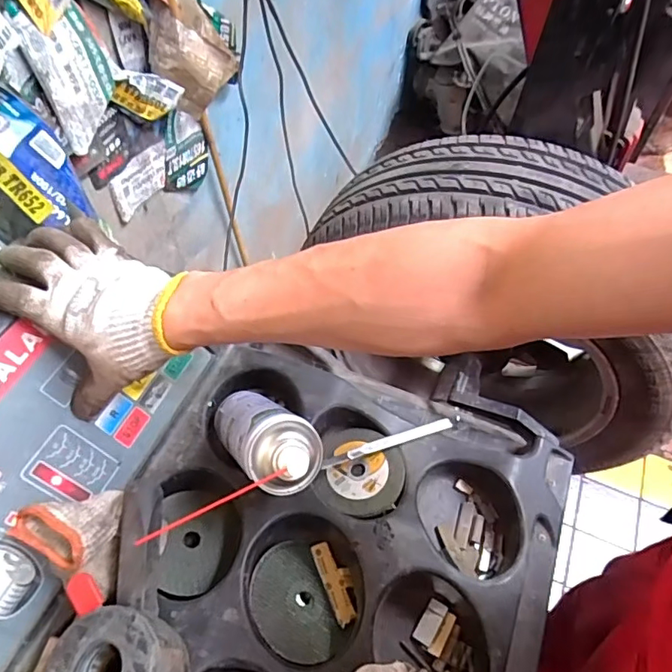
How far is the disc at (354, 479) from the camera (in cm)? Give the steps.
Edge pixels: (312, 485), (404, 485)
True size ≈ 9.7 cm
Size in the image = 404 - 312 = 92 px
Focal length ≈ 520 px
Distance = focal length × true size / size in the image = 520 × 9.7 / 92 = 54.8 cm
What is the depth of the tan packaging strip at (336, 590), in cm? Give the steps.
Edge pixels: (322, 542), (352, 622)
True size ≈ 8.1 cm
Size in the image = √((352 - 322)² + (622 - 542)²) = 85 px
Distance = focal length × true size / size in the image = 520 × 8.1 / 85 = 49.6 cm
